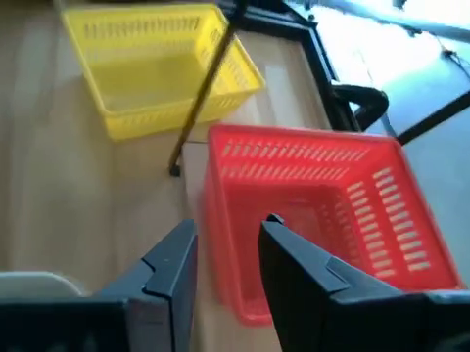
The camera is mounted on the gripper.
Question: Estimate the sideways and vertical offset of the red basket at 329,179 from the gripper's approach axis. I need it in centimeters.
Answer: Right by 10.4 centimeters, down by 4.4 centimeters

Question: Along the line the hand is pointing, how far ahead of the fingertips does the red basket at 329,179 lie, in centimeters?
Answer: 16.7 centimeters

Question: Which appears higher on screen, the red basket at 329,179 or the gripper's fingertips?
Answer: The red basket at 329,179

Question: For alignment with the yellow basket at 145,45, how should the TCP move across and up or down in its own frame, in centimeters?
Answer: Left by 6.8 centimeters, up by 6.9 centimeters

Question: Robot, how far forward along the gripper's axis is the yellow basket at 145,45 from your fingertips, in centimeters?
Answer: 27.0 centimeters

